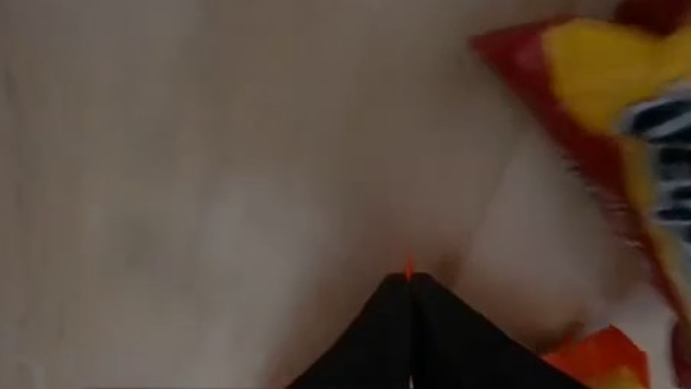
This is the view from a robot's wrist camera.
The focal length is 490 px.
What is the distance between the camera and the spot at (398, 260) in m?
Approximately 0.125 m

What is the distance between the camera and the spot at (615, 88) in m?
Approximately 0.081 m

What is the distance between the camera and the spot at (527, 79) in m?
Approximately 0.089 m

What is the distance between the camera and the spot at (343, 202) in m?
Approximately 0.115 m

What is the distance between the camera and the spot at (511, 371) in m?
Approximately 0.062 m

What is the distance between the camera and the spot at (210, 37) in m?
Approximately 0.094 m

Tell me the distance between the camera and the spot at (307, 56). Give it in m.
Approximately 0.098 m

